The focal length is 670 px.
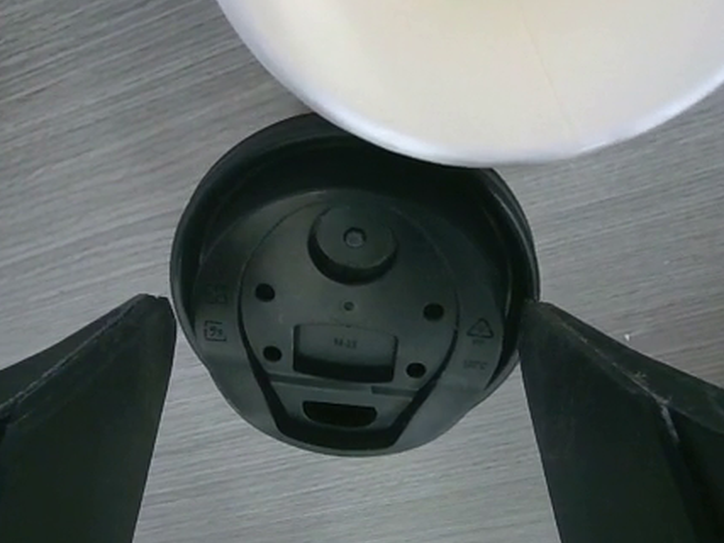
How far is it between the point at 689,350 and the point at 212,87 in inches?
8.38

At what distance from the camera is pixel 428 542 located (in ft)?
1.131

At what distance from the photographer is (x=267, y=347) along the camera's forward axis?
0.152 meters

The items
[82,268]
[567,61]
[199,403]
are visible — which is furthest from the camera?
[199,403]

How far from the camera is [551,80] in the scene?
0.108 metres

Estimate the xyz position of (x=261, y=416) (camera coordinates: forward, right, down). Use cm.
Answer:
(16.1, -2.4, 3.4)

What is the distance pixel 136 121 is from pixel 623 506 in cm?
20.6

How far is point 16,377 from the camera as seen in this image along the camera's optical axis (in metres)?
0.096

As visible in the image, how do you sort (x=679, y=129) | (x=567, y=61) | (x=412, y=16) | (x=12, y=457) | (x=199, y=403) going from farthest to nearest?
(x=199, y=403) → (x=679, y=129) → (x=412, y=16) → (x=567, y=61) → (x=12, y=457)

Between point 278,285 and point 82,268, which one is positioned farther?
point 82,268

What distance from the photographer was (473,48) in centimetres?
12.7

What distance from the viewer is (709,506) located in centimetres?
7.3

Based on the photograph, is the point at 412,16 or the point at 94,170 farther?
the point at 94,170

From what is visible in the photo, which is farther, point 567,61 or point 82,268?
point 82,268

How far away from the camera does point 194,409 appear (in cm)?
31.0

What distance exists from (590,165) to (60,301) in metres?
0.221

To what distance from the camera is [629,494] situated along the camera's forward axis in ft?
0.306

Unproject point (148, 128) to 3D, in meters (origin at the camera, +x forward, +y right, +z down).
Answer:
(0.240, -0.078, -0.052)

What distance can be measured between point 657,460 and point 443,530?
0.902ft

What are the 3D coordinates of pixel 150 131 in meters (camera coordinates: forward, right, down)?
(0.240, -0.078, -0.051)

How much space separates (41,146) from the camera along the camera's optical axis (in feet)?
0.810

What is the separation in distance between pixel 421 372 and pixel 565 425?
0.134 feet

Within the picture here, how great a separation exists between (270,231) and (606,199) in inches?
5.97
